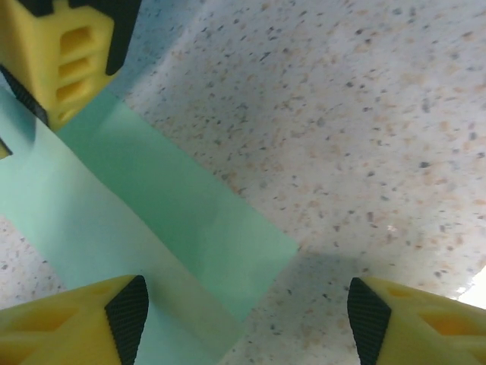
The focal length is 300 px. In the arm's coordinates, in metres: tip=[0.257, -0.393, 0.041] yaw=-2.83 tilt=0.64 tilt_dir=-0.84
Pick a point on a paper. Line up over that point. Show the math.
Paper: at (228, 246)
Spot straight below the gripper: (267, 273)
Gap right in the picture ≈ -0.017 m
Gap up in the picture ≈ 0.010 m
Picture right, in the arm's axes = (cos(yaw), sin(yaw)) = (cos(-2.83), sin(-2.83)) = (-0.952, -0.307)
Picture up, in the arm's axes = (-sin(yaw), cos(yaw)) = (0.307, -0.952)
Move = gap right × picture right + gap up × picture up = -0.017 × (-0.952, -0.307) + 0.010 × (0.307, -0.952) = (0.019, -0.004) m
Target = tip + move = (0.257, -0.393) + (0.019, -0.004) = (0.276, -0.397) m
Distance to move = √(0.019² + (-0.004)²) = 0.019 m
Lined up before the move (within 0.02 m)? 0.019 < 0.02, so yes
